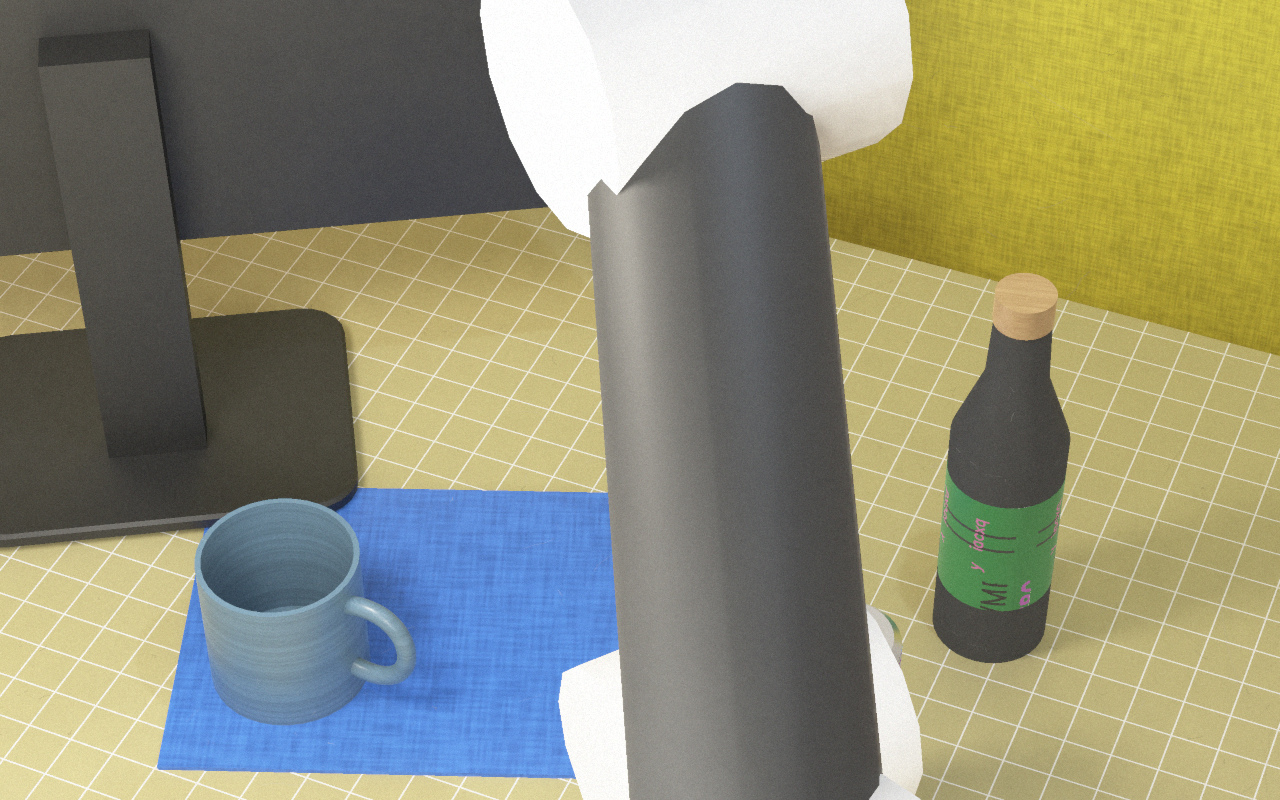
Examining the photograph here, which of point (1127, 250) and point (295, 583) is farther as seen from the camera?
point (1127, 250)

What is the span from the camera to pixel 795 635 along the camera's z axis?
3.032 ft

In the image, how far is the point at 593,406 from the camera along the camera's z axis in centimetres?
165.5

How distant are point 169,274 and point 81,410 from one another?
0.150m

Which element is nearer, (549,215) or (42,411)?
(42,411)

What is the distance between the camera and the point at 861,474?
161.3 centimetres

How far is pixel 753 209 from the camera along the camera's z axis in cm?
97.4

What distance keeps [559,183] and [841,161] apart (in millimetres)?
825

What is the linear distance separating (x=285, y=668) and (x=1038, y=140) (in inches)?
24.06

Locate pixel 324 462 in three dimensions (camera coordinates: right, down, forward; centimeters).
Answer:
(-17.7, 3.5, 160.4)

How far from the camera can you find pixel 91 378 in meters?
1.656

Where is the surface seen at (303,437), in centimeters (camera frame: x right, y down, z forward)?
(-19.0, 2.1, 161.9)

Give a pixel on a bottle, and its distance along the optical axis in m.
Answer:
[1004, 486], 1.420 m

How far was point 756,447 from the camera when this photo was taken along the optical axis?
3.097 feet

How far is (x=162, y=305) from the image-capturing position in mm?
1538

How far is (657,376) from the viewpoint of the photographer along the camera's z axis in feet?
3.145

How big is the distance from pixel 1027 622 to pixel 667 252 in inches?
22.88

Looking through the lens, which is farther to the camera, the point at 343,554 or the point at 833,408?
the point at 343,554
